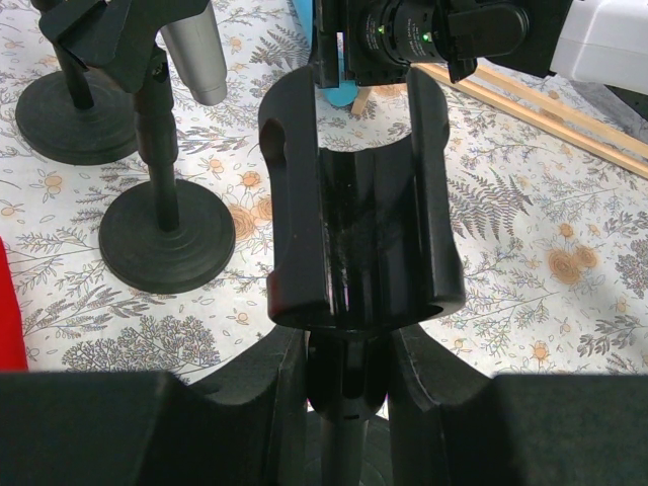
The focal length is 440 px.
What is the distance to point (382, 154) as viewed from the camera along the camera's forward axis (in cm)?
8.8

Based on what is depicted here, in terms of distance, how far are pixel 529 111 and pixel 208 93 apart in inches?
18.43

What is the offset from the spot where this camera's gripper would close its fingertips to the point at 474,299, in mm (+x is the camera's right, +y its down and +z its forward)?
(141, 36, 278)

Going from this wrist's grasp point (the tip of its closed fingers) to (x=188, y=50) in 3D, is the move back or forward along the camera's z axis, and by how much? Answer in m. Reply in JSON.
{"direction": "forward", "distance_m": 0.110}

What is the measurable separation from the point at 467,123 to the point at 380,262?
53.9 centimetres

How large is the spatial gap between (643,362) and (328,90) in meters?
0.454

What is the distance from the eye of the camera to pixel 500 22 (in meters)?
0.281

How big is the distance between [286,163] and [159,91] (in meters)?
0.201

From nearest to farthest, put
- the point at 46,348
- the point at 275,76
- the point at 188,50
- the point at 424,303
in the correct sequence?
the point at 424,303, the point at 188,50, the point at 46,348, the point at 275,76

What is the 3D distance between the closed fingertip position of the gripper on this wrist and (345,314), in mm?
67

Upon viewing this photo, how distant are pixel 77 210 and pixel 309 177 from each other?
37.7cm

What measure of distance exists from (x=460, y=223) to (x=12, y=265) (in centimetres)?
41.1

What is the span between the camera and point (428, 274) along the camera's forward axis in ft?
0.256

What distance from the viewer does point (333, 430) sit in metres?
0.113

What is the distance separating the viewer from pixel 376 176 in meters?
0.087

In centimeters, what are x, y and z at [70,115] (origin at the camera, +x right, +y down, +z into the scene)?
(-22.9, -11.5, 41.3)

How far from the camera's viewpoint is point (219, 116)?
47.6 centimetres

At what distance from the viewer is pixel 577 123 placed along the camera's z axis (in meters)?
0.561

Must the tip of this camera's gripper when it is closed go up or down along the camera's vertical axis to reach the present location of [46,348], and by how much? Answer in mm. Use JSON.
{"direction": "down", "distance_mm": 56}

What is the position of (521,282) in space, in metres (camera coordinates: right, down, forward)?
(0.213, 0.043, 0.450)

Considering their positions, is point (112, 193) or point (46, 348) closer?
point (46, 348)

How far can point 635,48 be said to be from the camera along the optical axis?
10.05 inches

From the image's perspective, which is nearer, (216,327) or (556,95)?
(216,327)

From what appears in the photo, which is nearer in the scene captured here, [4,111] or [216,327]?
[216,327]

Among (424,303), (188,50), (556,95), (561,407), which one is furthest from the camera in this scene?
(556,95)

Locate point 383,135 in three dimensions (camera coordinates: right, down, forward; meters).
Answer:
(0.072, -0.129, 0.518)

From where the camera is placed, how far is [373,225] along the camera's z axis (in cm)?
8.5
